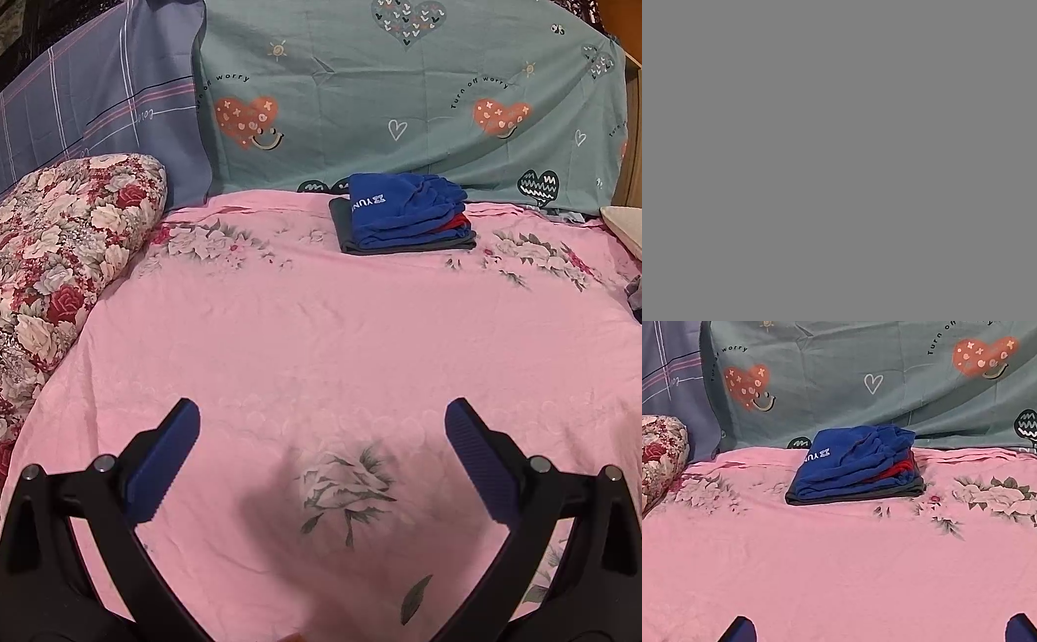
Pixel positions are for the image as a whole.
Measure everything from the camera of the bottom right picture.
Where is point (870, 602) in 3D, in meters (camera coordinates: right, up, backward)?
(0.031, -0.130, -0.305)

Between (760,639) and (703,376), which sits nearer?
(760,639)

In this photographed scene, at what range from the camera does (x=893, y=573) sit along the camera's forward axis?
13.54 inches

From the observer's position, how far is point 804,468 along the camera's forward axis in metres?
0.555

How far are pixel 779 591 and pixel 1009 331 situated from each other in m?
0.691

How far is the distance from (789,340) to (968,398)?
0.450 meters

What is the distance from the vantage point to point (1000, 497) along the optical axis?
46.8 cm

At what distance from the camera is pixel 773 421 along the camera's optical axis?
79.8cm

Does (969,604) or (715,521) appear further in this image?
(715,521)

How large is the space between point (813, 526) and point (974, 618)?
27.9 cm

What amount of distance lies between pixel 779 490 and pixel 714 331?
0.500 m

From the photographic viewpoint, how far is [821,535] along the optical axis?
1.443 feet

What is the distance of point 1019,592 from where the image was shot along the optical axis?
276 mm

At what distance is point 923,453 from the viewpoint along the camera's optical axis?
635 mm

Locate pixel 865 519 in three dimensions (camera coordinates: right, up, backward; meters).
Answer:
(0.039, -0.059, -0.464)

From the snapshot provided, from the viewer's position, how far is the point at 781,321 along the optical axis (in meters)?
0.667

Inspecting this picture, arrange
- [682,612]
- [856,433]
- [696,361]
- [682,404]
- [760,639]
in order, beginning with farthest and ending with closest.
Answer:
[682,404] > [696,361] > [856,433] > [682,612] > [760,639]
